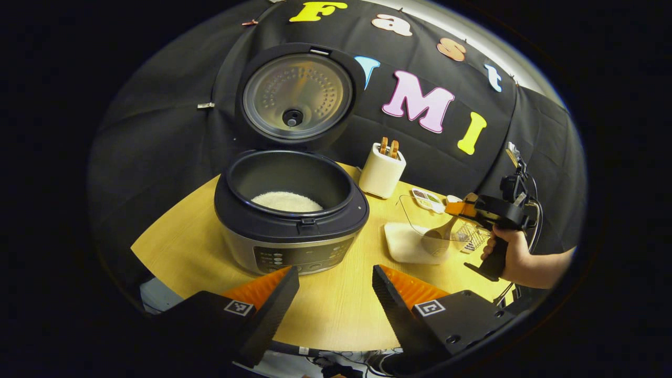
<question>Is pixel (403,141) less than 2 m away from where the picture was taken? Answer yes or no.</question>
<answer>yes</answer>
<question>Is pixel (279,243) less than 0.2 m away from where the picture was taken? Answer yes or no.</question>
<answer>yes</answer>
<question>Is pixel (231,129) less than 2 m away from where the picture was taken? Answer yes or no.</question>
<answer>yes</answer>
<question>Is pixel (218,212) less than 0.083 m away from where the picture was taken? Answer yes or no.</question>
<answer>no</answer>
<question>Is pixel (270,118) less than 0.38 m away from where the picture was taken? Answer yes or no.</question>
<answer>yes</answer>
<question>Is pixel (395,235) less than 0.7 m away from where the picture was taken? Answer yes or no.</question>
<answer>yes</answer>
